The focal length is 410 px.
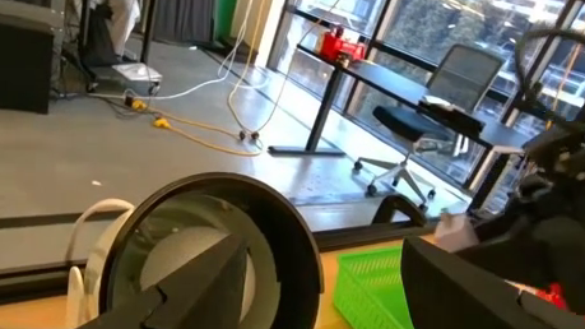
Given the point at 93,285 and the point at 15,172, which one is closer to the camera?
the point at 93,285

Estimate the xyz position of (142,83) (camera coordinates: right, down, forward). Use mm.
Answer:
(-1138, -610, 3114)

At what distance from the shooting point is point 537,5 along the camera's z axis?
10.199ft

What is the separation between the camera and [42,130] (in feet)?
7.313

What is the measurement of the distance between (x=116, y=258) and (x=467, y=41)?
3798 millimetres

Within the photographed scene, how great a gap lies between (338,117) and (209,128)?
59.25 inches

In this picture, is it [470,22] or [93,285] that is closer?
[93,285]

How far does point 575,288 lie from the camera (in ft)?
0.897

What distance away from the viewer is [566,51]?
3.001m

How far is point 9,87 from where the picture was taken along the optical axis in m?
2.261

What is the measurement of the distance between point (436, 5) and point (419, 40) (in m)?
0.307

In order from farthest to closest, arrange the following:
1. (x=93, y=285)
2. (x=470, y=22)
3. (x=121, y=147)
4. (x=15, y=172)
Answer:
1. (x=470, y=22)
2. (x=121, y=147)
3. (x=15, y=172)
4. (x=93, y=285)

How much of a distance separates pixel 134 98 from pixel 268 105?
1.371m

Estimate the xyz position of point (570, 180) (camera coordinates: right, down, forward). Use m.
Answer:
(0.214, 0.012, 0.319)

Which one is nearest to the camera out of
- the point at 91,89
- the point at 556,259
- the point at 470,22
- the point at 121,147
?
the point at 556,259

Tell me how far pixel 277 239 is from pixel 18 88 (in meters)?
2.610

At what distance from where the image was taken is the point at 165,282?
0.075 meters

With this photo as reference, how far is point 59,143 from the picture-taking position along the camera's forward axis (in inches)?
85.22

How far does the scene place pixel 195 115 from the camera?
3.136m

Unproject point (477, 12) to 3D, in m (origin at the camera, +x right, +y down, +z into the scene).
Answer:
(1.501, -1.236, 3.417)

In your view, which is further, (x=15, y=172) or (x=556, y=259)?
(x=15, y=172)

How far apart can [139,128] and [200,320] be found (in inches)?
108.64

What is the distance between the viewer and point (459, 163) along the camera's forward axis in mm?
3454
